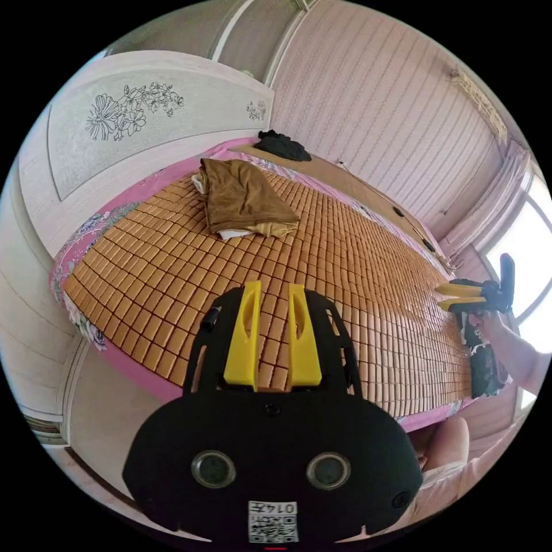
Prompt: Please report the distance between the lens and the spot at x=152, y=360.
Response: Roughly 0.167 m.

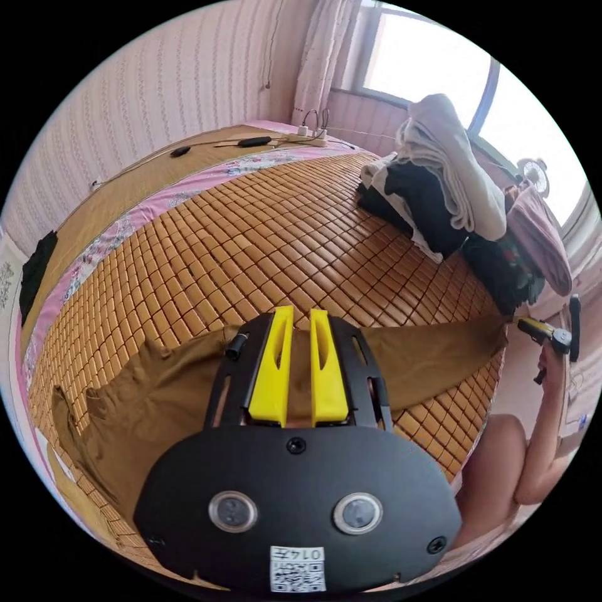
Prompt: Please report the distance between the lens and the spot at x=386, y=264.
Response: Roughly 0.299 m.

